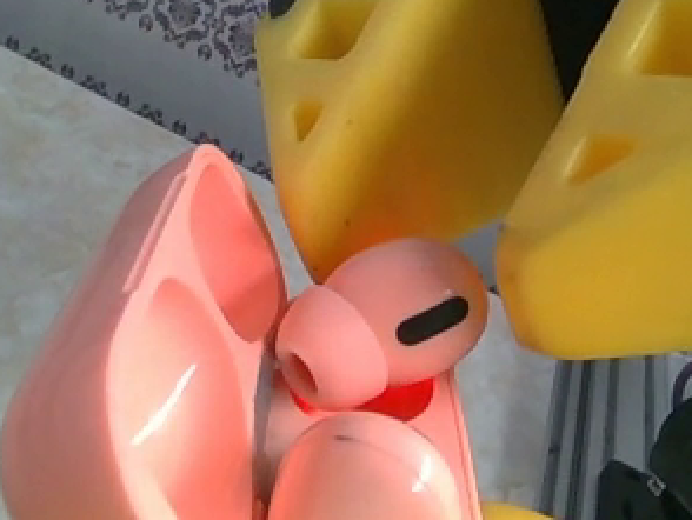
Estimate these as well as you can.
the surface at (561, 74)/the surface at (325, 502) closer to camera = the surface at (325, 502)
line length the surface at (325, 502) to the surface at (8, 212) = 57.0 cm
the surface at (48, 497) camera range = 6.2 cm
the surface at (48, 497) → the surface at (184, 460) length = 1.0 cm
